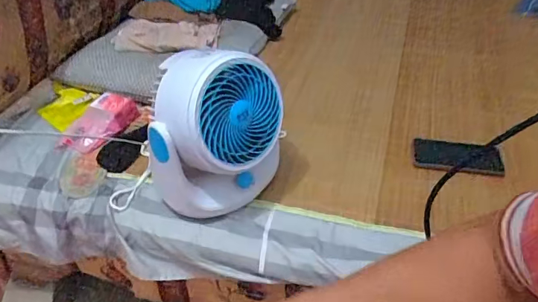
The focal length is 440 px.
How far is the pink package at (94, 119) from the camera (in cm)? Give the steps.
Endpoints: (71, 148), (129, 97)
True span ≈ 16.7 cm
Span in the image = sqrt((129 - 71)^2 + (148 - 97)^2) = 77 px
Distance = focal length * true span / span in the image = 440 * 16.7 / 77 = 95.4 cm
